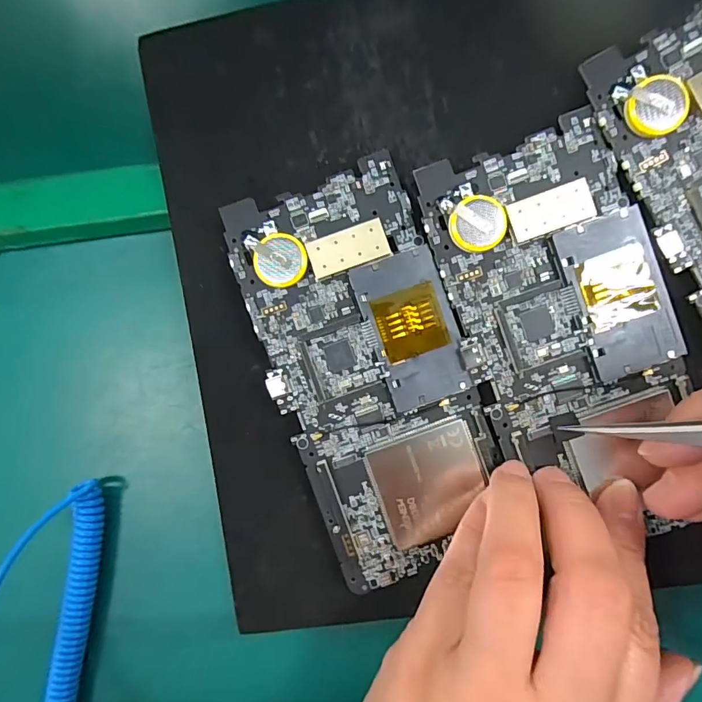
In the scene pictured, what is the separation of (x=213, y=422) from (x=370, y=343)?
0.246ft

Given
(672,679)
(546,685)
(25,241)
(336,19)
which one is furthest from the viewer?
(25,241)

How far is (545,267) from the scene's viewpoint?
0.553ft

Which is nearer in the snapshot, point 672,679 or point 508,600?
point 508,600

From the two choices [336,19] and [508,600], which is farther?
[336,19]

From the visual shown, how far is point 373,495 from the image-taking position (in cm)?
17.5

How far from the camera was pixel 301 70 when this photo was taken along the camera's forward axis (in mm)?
185

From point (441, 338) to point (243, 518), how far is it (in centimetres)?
11.1

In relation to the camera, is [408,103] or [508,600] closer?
[508,600]

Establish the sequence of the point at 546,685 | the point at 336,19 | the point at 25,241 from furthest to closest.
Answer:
the point at 25,241, the point at 336,19, the point at 546,685

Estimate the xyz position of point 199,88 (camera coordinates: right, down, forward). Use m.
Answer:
(-0.061, -0.105, 0.187)

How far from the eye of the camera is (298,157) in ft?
0.615

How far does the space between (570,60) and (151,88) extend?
164 millimetres

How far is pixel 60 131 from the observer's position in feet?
0.918

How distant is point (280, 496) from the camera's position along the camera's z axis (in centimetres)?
19.0

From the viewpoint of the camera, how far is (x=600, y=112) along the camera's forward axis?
16.6 centimetres

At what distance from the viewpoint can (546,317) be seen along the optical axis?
16.9cm

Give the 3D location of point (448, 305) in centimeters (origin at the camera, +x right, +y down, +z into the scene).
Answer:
(3.7, -1.7, 17.2)

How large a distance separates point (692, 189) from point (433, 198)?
92mm

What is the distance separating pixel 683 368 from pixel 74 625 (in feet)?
0.883

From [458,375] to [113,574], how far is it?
179 millimetres

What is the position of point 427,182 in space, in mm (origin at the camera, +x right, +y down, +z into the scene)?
(29, -62, 170)

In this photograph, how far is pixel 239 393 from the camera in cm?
19.0
